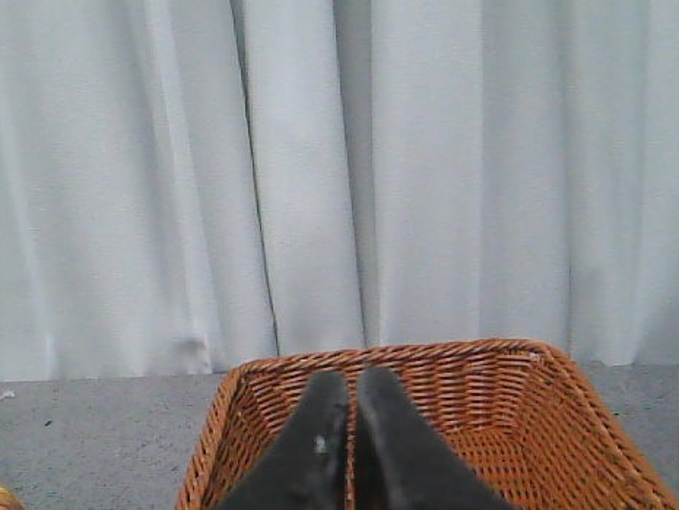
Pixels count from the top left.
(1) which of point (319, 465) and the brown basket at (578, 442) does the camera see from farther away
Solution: the brown basket at (578, 442)
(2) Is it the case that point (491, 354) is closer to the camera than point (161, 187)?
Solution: yes
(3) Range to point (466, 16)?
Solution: about 56 centimeters
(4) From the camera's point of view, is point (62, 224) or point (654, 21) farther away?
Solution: point (62, 224)
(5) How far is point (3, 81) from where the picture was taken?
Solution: about 60 centimeters
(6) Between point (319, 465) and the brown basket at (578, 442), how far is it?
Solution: about 38 centimeters
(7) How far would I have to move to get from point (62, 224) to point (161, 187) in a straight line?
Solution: about 9 centimeters
